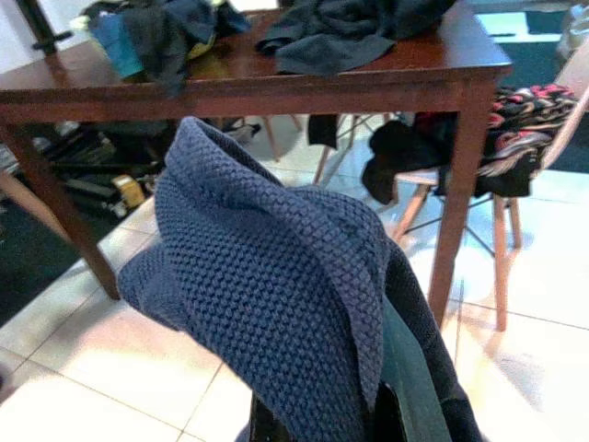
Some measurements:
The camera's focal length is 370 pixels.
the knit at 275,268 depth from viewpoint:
6.2 cm
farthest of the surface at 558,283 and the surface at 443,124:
the surface at 558,283
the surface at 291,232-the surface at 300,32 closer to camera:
the surface at 291,232
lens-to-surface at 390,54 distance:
59.1 cm
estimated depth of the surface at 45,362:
104.9 cm
